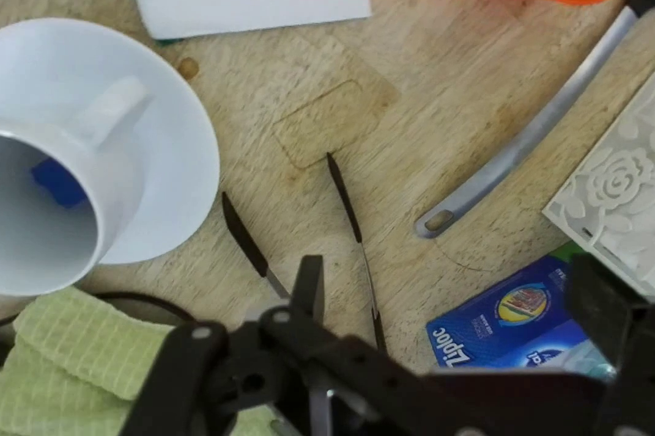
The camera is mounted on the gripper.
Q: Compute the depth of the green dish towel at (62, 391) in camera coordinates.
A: 13.9in
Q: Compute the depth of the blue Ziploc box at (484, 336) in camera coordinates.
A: 14.1in
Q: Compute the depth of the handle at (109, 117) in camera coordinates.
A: 9.0in
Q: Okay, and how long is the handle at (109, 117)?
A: 1.8in
